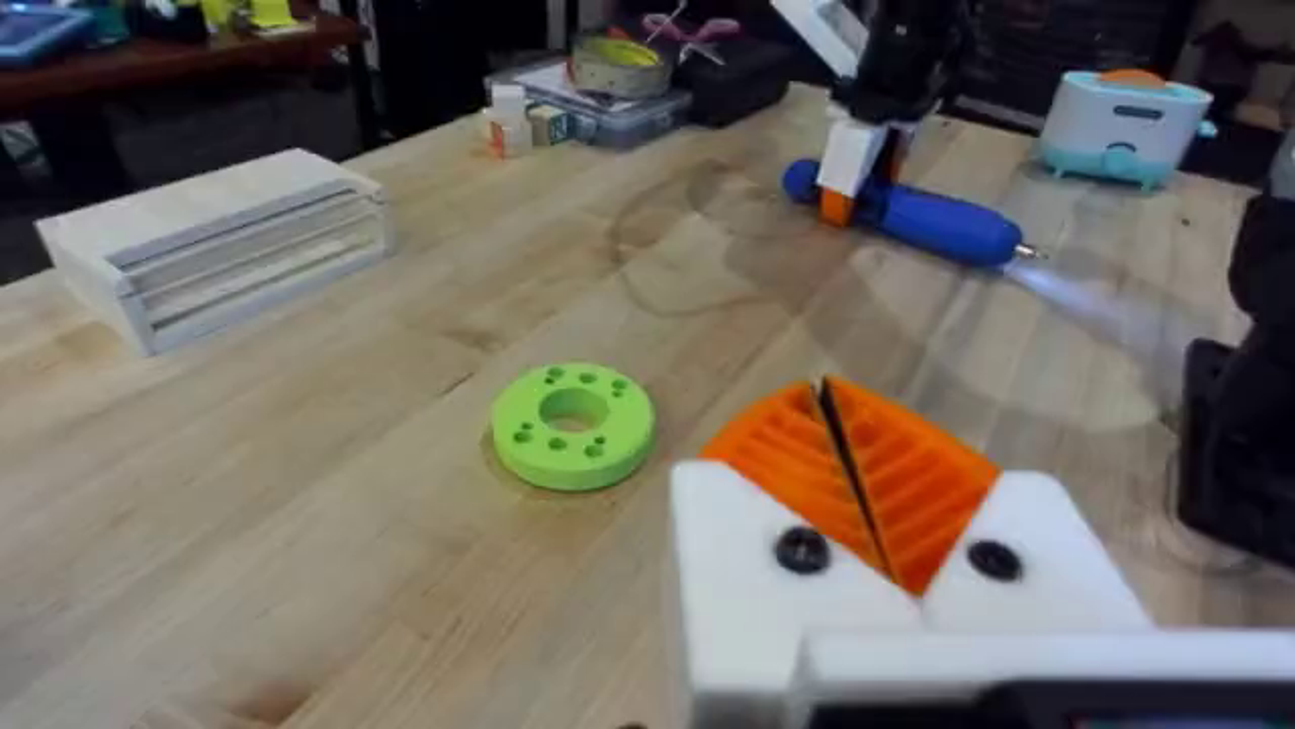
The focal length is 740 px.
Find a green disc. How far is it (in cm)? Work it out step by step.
Location: (573, 416)
Edge pixels: (492, 427), (652, 427)
Size in the image = 652 - 492 = 160 px
Actual size ≈ 8.4 cm
Depth = focal length × actual size / size in the image = 740 × 8.4 / 160 = 38.9 cm
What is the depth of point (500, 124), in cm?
70.2
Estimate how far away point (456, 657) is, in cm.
30.4
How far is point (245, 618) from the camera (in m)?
0.31
